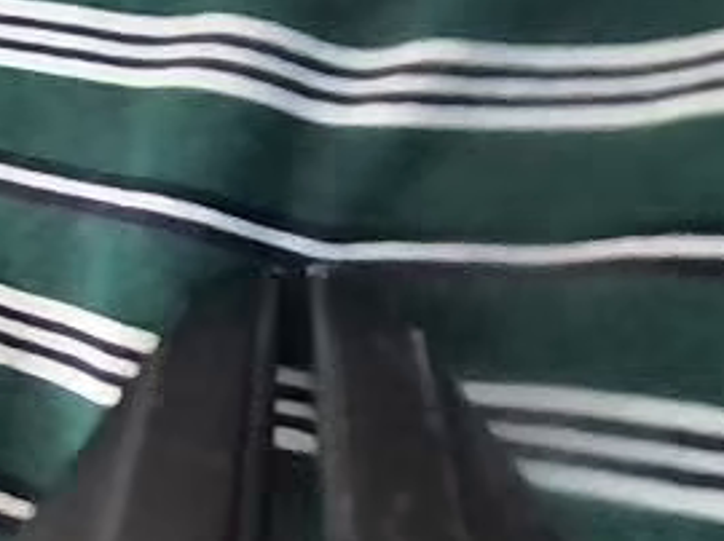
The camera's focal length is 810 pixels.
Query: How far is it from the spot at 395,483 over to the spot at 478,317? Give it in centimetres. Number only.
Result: 3.3
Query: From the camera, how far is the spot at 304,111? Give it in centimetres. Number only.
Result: 9.6
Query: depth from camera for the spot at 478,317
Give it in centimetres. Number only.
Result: 9.3
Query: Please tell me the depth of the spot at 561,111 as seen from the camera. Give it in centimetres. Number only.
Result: 9.7
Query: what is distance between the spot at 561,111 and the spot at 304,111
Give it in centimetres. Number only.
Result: 3.0
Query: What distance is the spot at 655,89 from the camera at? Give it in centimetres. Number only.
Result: 9.6
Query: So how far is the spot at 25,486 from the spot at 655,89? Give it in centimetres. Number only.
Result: 8.7
